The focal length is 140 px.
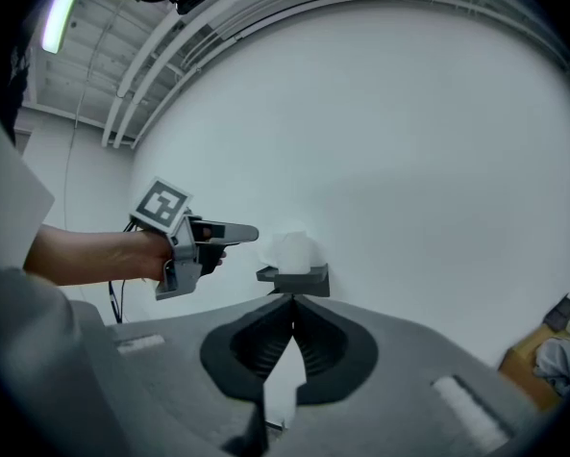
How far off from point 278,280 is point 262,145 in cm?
43.3

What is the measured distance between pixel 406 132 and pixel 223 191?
63.2 cm

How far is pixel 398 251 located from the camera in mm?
296

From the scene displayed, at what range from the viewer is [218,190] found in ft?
1.772

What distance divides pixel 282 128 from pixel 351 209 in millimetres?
350

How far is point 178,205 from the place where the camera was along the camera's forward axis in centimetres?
17.0

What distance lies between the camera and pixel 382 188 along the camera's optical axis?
31.3cm

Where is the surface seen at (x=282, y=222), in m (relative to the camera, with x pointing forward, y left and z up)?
(0.424, 0.009, 0.017)

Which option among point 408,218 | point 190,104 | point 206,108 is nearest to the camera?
point 408,218

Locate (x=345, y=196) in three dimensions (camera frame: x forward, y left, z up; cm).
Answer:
(35.1, -15.6, 8.1)

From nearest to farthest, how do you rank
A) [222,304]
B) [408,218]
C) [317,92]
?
1. [408,218]
2. [317,92]
3. [222,304]

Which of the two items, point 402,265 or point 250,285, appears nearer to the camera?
point 402,265

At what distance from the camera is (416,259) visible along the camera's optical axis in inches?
10.86

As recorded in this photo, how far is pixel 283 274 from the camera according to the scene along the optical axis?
323 mm

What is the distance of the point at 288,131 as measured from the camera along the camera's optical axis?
1.377 feet

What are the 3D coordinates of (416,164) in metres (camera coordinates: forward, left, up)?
(0.271, -0.335, 0.162)

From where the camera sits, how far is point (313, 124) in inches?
15.16

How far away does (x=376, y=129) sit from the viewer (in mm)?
311

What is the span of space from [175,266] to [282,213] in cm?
30.7

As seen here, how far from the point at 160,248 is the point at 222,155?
0.515m

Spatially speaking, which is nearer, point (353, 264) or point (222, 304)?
point (353, 264)

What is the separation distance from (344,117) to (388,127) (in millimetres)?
131

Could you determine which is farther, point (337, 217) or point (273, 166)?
point (273, 166)
